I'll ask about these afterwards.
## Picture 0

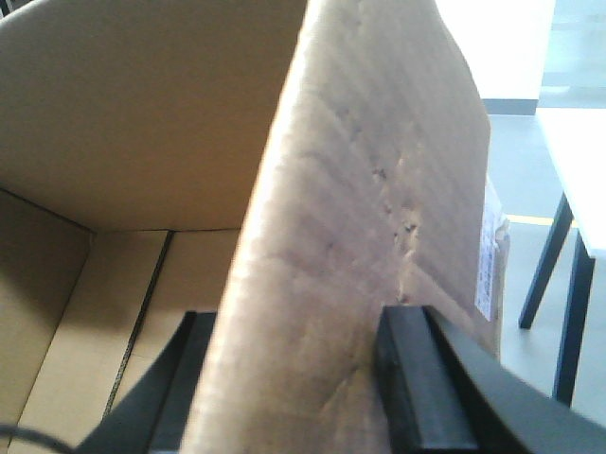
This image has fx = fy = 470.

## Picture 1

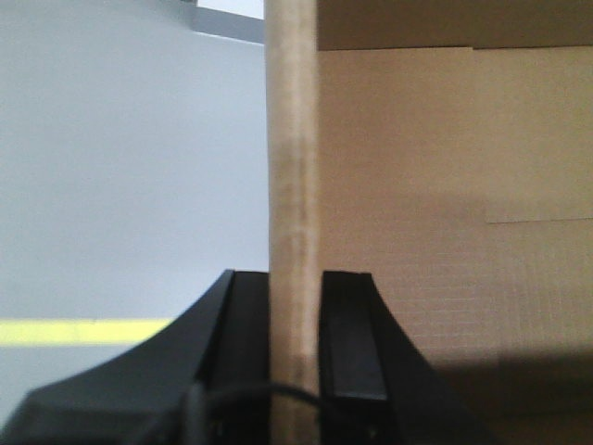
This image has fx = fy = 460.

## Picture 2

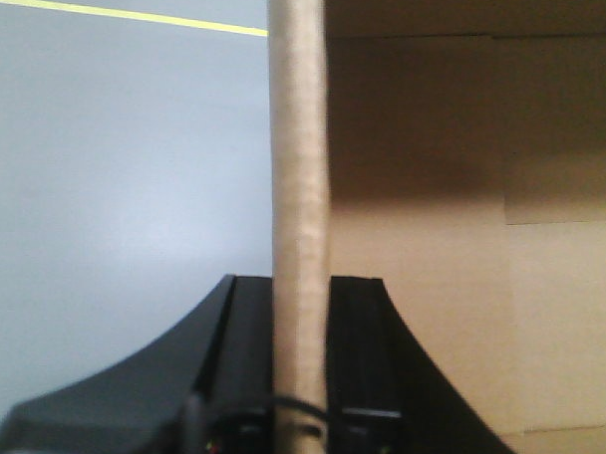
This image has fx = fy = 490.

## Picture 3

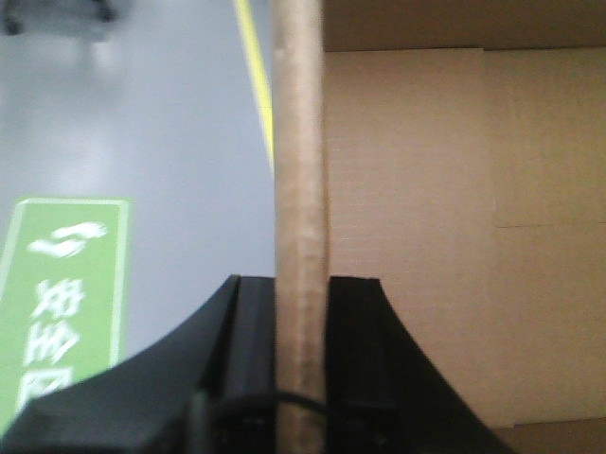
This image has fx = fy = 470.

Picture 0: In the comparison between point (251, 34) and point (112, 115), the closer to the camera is point (251, 34).
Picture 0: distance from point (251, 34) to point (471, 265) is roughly 130 mm
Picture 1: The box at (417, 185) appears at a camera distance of 309 mm.
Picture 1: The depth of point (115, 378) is 64 mm.
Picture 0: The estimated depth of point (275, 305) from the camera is 84 mm.
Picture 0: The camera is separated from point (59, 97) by 270 mm.
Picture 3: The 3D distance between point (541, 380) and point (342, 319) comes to 279 mm.
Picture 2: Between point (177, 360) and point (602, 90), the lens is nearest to point (177, 360).
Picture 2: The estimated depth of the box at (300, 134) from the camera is 90 mm.
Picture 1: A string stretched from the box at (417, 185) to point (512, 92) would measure 100 mm.
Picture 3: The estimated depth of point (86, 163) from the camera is 1119 mm.
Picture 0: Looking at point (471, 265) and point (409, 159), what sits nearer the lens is point (409, 159).
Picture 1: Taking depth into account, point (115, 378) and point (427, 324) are 260 mm apart.
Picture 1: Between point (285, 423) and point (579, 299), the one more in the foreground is point (285, 423).
